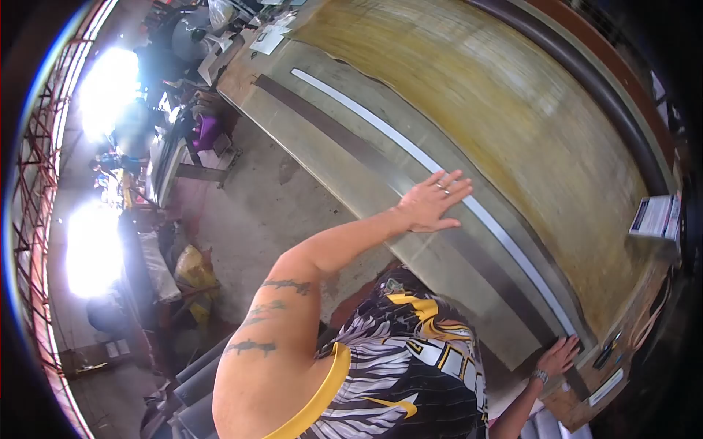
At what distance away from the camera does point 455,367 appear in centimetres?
22.4

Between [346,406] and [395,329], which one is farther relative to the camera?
[395,329]

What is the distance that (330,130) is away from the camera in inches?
22.20

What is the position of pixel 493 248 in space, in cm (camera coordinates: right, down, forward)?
(31.5, 4.6, 43.8)

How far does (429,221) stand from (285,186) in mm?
1354

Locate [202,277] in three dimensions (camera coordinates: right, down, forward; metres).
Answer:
(-1.589, 0.523, 1.927)

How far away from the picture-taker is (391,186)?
0.52 metres

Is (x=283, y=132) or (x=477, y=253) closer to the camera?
(x=477, y=253)

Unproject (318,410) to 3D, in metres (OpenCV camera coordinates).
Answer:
(-0.031, 0.159, 0.146)

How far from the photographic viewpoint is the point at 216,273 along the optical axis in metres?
2.10

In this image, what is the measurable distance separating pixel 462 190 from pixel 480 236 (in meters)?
0.11

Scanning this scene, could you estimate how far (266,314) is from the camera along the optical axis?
23.2 cm

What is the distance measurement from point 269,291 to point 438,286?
0.39 metres

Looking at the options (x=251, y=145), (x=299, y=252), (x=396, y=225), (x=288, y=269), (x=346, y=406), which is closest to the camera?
(x=346, y=406)

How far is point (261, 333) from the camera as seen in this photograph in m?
0.20

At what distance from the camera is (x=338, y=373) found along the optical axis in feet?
0.60

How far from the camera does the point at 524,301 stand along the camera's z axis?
1.329ft

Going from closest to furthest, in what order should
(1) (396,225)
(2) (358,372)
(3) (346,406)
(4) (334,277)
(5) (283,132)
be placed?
(3) (346,406) → (2) (358,372) → (1) (396,225) → (5) (283,132) → (4) (334,277)

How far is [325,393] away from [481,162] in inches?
20.27

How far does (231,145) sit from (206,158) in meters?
0.68

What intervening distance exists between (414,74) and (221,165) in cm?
210.5

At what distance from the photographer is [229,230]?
6.454 ft

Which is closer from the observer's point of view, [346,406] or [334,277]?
[346,406]
